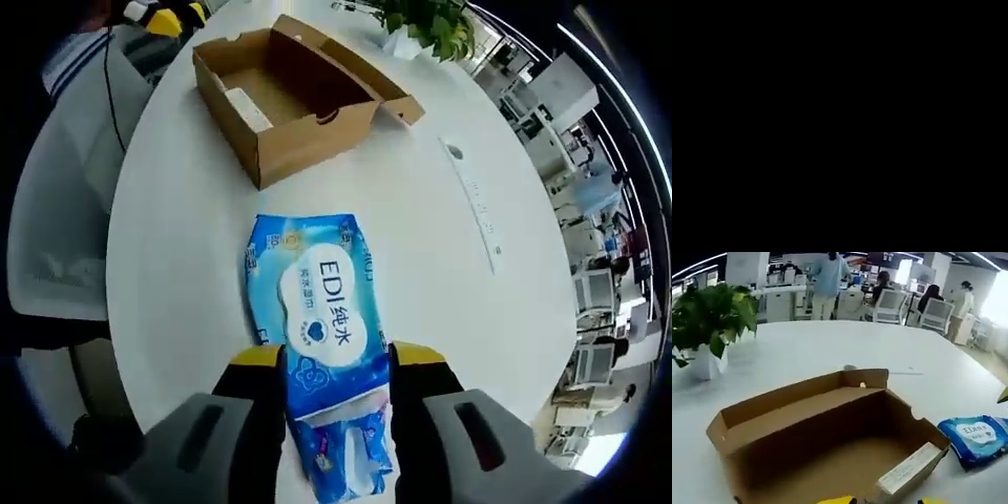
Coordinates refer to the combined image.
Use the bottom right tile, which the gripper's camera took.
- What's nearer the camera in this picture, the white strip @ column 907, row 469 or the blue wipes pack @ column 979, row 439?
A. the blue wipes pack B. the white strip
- B
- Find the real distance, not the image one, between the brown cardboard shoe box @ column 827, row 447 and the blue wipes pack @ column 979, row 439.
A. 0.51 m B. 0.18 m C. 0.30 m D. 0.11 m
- C
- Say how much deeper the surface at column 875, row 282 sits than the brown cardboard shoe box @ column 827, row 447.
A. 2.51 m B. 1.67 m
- A
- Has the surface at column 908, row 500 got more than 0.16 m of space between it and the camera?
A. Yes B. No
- A
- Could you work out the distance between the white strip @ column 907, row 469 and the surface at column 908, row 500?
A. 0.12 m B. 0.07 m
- B
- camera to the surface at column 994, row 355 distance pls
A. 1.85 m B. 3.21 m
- B
